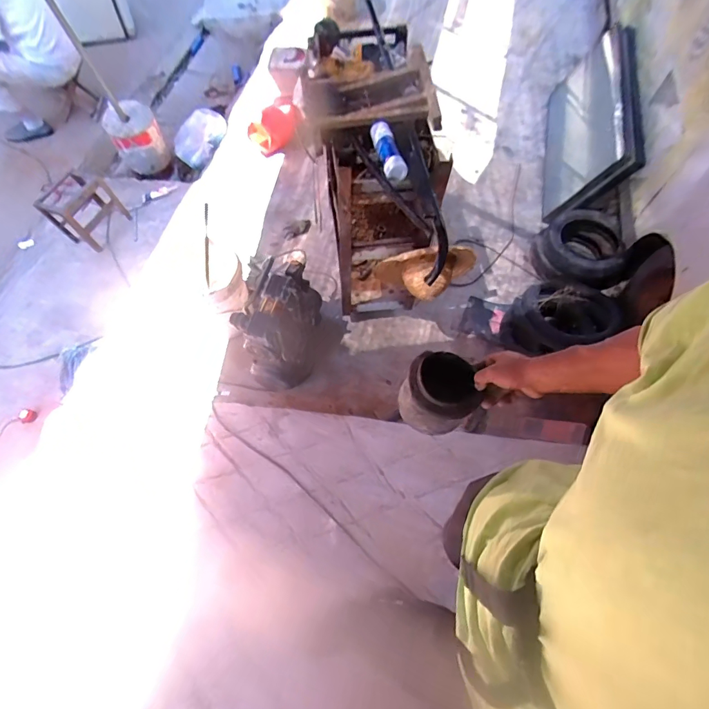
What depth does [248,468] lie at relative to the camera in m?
1.587

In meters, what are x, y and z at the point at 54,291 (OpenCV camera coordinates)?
(-1.600, -0.339, 2.263)

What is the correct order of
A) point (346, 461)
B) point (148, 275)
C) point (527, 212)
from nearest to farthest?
point (346, 461)
point (148, 275)
point (527, 212)

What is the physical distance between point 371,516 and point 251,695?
0.631m

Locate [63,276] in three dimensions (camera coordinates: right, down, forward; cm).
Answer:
(-156.5, -41.8, 228.2)

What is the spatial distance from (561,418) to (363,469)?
749 millimetres

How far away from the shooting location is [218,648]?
4.418 feet

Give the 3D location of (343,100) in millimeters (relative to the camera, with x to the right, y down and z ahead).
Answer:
(-36, -800, 1339)

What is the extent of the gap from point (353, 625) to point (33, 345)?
80.45 inches

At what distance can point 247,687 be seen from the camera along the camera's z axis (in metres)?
1.298

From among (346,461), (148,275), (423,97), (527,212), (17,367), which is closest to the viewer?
(423,97)

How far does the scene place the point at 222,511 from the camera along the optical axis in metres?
1.548

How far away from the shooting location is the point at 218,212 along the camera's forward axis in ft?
7.357

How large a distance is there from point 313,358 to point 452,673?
46.02 inches

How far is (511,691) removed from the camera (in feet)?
1.311

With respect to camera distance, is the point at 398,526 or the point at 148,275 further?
the point at 148,275

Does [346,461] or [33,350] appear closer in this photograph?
[346,461]

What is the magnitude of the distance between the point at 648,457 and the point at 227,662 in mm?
1511

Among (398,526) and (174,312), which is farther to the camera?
(174,312)

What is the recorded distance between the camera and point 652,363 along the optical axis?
1.008 feet

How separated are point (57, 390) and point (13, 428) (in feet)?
0.902

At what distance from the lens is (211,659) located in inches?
52.41

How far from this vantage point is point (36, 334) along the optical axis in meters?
2.181
